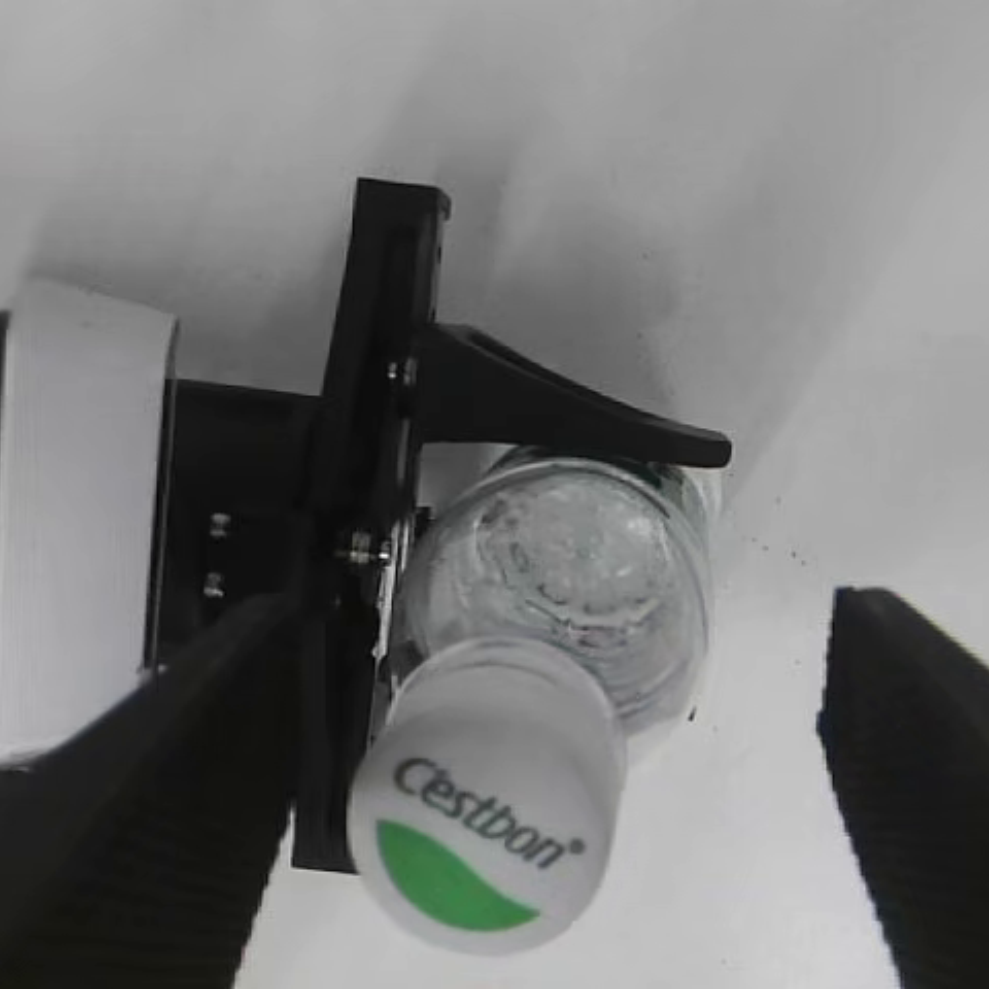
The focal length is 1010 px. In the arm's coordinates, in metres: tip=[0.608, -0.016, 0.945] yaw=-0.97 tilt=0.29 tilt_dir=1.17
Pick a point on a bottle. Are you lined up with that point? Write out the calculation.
Bottle: pixel (573, 577)
Where the gripper would land: (616, 529)
Gap right in the picture ≈ -0.007 m
Gap up in the picture ≈ -0.009 m
Picture right, in the arm's axes = (cos(yaw), sin(yaw)) = (cos(-0.97), sin(-0.97)) = (0.565, -0.825)
Picture up, in the arm's axes = (-sin(yaw), cos(yaw)) = (0.825, 0.565)
Move = gap right × picture right + gap up × picture up = -0.007 × (0.565, -0.825) + (-0.009) × (0.825, 0.565) = (-0.011, 0.001) m
Target = tip + move = (0.608, -0.016) + (-0.011, 0.001) = (0.597, -0.015) m
Distance to move = √((-0.011)² + 0.001²) = 0.011 m
Lined up (within 0.02 m)? 0.011 < 0.02, so yes
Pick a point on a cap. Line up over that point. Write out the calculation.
Cap: pixel (487, 821)
Where the gripper would land: (616, 529)
Gap right in the picture ≈ -0.009 m
Gap up in the picture ≈ -0.016 m
Picture right, in the arm's axes = (cos(yaw), sin(yaw)) = (cos(-0.97), sin(-0.97)) = (0.565, -0.825)
Picture up, in the arm's axes = (-sin(yaw), cos(yaw)) = (0.825, 0.565)
Move = gap right × picture right + gap up × picture up = -0.009 × (0.565, -0.825) + (-0.016) × (0.825, 0.565) = (-0.018, -0.002) m
Target = tip + move = (0.608, -0.016) + (-0.018, -0.002) = (0.590, -0.018) m
Distance to move = √((-0.018)² + (-0.002)²) = 0.018 m
Lined up to begin with (within 0.02 m)? 0.018 < 0.02, so yes
